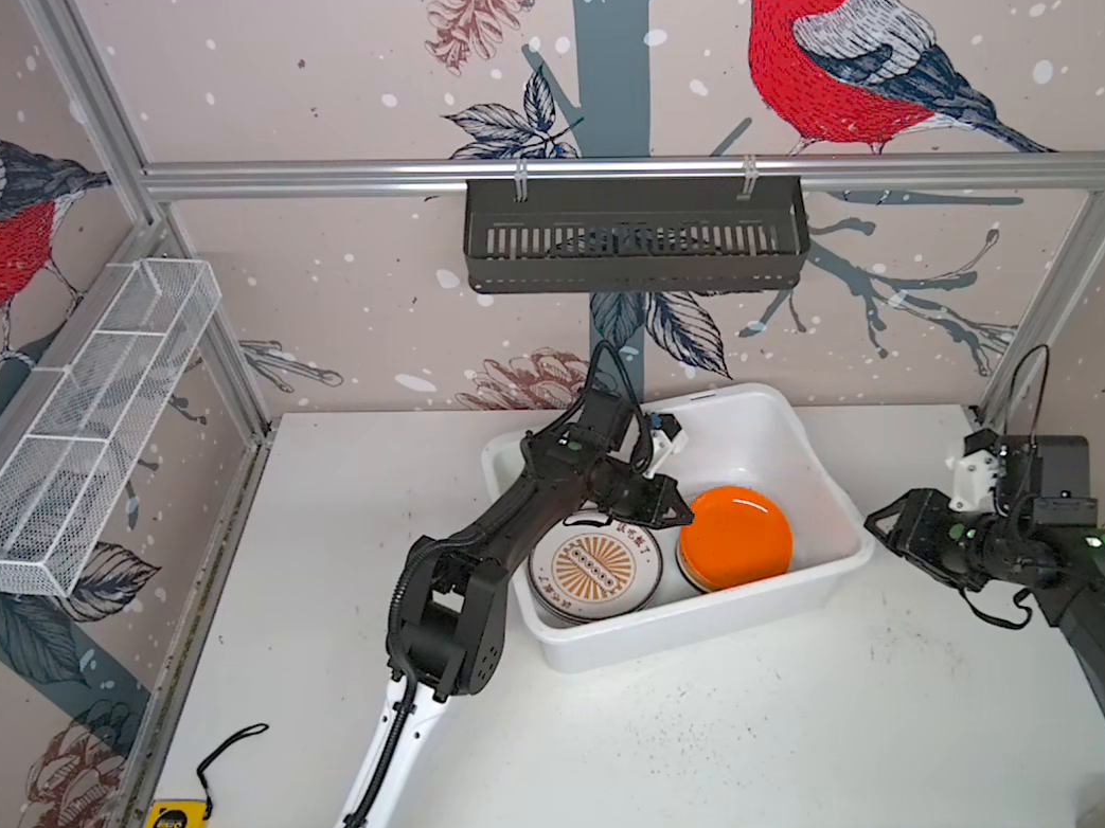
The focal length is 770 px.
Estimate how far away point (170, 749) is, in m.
0.902
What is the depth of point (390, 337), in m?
1.151
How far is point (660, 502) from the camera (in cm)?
94.0
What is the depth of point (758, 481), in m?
1.143
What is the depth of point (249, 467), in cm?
124.8
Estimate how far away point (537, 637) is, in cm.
83.1
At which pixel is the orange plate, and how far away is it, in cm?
(733, 534), 102.6 cm
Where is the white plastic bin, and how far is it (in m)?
(758, 435), 1.119 m
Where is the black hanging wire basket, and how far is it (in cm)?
(541, 239), 95.5 cm
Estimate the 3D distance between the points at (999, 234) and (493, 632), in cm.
87.1
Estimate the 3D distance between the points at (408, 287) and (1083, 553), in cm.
88.3
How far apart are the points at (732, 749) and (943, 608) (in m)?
0.352
